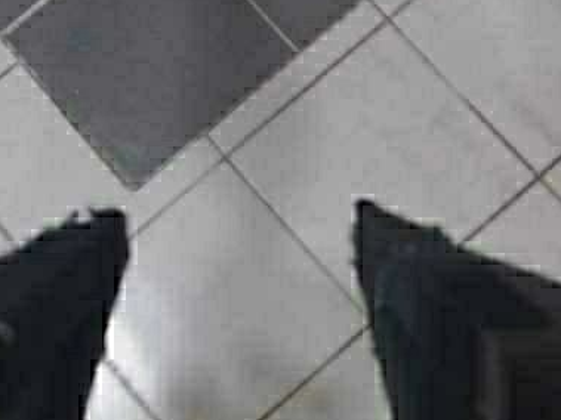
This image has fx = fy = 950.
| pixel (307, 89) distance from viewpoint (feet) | 4.1 |
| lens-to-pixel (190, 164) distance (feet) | 4.0 |
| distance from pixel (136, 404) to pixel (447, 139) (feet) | 1.7 |
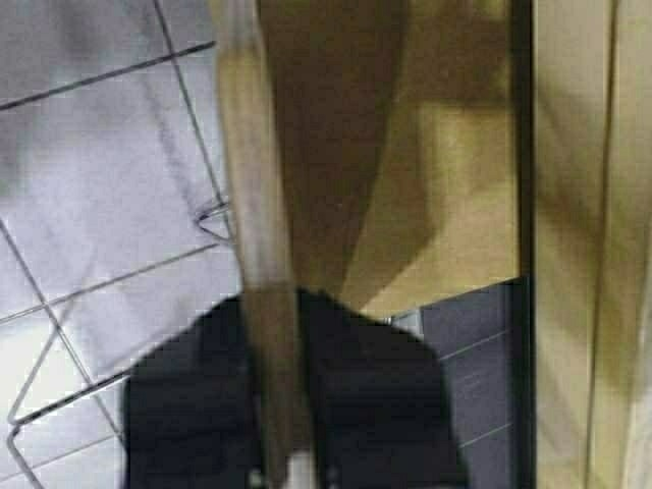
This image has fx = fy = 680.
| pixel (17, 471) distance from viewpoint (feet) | 3.4 |
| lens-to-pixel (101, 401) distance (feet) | 3.3 |
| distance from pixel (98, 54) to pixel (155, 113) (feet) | 0.3 |
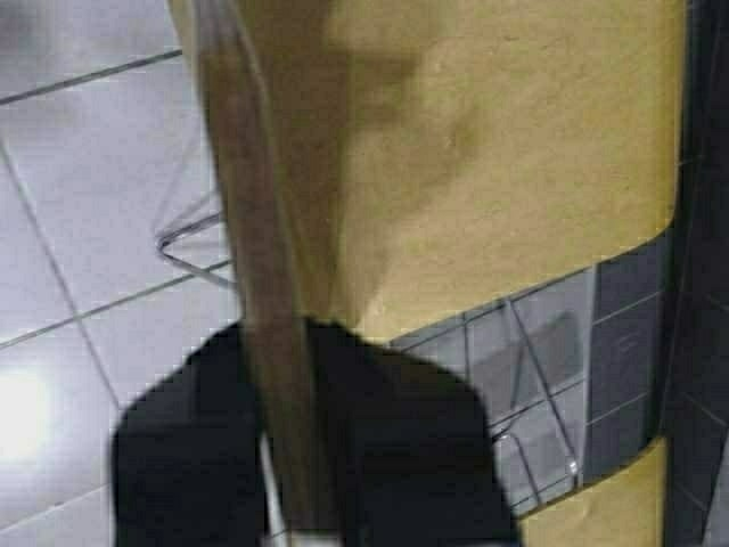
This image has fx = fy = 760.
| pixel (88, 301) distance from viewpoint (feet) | 3.0 |
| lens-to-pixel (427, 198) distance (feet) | 1.9 |
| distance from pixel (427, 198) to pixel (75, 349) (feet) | 1.8 |
